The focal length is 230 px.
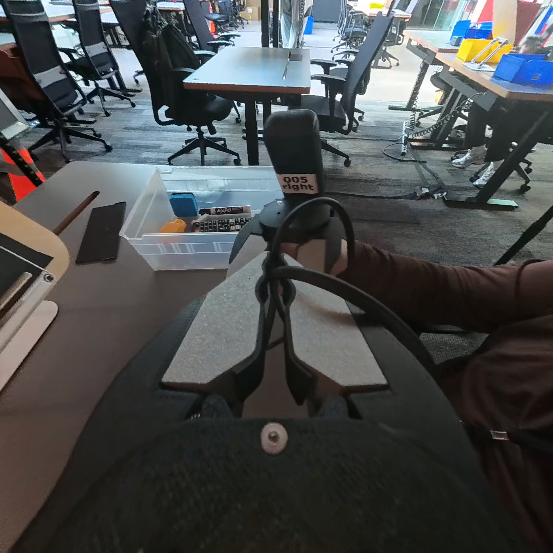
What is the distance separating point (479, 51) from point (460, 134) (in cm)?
99.9

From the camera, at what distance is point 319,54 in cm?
484.7

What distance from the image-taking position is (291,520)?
40 millimetres

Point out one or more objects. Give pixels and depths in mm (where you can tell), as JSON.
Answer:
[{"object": "flat black slab", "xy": [101, 230], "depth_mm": 512}, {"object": "black looped cable", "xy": [344, 296]}, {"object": "dark table", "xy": [104, 314], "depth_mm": 387}, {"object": "clear bin", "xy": [179, 248]}]

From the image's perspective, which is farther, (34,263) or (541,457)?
(34,263)

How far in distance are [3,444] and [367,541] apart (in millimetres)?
447

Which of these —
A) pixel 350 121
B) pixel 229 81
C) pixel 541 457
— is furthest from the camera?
pixel 350 121

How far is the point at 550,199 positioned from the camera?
77.83 inches

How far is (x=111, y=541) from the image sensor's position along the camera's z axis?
3.8 centimetres

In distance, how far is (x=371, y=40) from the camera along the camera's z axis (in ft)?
5.277

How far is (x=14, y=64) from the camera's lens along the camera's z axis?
5.581 feet

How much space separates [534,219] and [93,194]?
2.768 meters

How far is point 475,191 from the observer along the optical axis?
6.711 feet

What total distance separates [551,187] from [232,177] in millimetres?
3086

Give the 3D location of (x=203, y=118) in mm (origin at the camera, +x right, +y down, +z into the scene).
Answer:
(-568, -1231, 1811)

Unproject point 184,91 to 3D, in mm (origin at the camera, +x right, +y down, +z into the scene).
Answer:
(-654, -1320, 1655)

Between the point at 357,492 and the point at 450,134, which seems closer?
the point at 357,492

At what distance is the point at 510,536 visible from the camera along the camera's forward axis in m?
0.041
